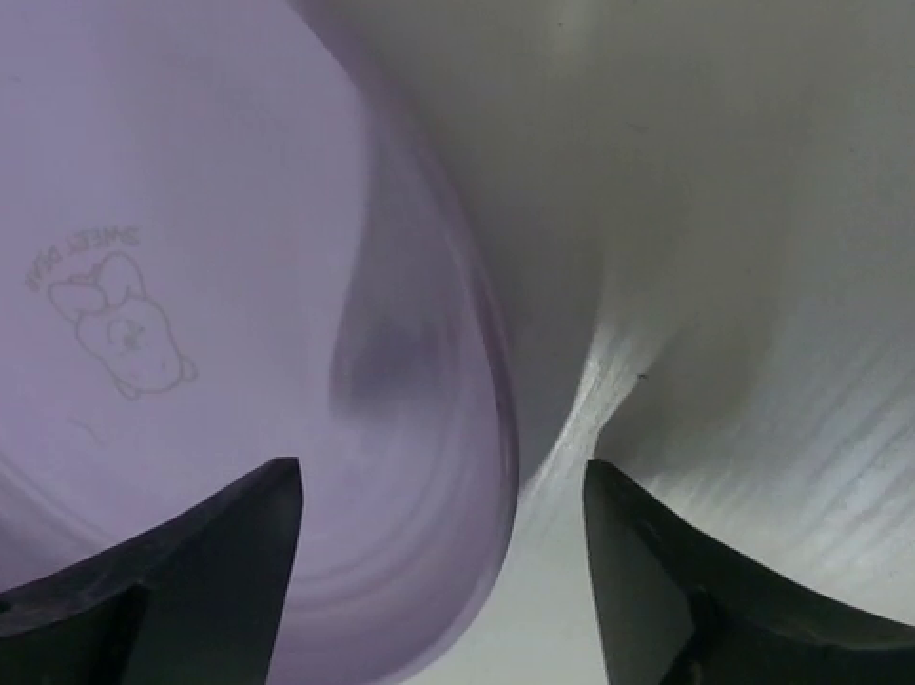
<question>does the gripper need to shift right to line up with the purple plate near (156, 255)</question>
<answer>no</answer>
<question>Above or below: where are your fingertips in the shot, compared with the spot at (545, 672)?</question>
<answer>above</answer>
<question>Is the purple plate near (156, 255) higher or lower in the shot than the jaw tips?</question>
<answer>higher</answer>
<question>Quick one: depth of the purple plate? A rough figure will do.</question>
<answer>~159 mm</answer>
